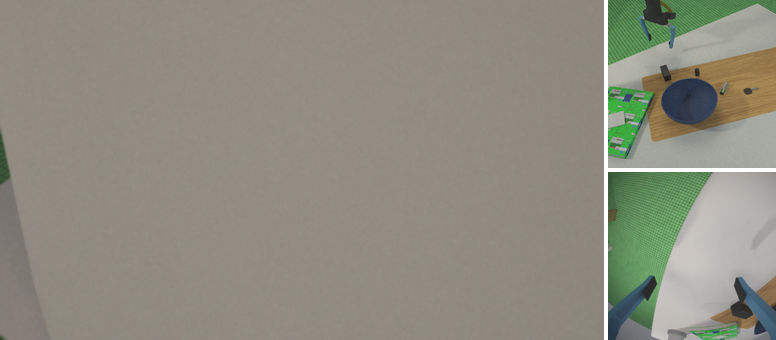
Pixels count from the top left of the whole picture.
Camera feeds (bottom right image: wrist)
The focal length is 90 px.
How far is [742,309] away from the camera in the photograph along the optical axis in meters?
0.13

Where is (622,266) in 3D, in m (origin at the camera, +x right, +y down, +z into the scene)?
(-1.146, 0.169, 1.118)

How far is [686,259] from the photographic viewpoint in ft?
0.41

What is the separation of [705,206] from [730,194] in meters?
0.04

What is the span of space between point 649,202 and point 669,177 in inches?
12.04

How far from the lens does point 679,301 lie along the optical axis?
0.550ft

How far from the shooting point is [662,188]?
63.4cm

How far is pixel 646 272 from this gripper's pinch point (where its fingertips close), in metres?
1.17

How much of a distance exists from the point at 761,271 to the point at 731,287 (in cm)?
6.3

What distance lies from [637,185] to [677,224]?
0.72m

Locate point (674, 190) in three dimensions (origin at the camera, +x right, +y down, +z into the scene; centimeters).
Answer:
(-17.9, -59.1, 63.8)

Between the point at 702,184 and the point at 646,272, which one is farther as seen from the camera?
the point at 646,272

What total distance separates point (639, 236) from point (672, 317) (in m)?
0.94

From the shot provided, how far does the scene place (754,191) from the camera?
0.231 feet

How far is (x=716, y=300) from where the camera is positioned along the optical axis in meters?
0.16

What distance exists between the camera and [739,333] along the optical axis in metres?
0.27

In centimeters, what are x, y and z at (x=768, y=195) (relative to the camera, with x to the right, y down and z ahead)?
(10.3, -8.7, 6.7)

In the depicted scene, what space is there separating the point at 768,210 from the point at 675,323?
377mm

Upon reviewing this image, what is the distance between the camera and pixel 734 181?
71mm

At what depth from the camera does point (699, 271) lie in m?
0.13

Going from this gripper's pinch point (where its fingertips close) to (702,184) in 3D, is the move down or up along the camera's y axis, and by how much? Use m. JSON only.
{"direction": "up", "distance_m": 0.664}
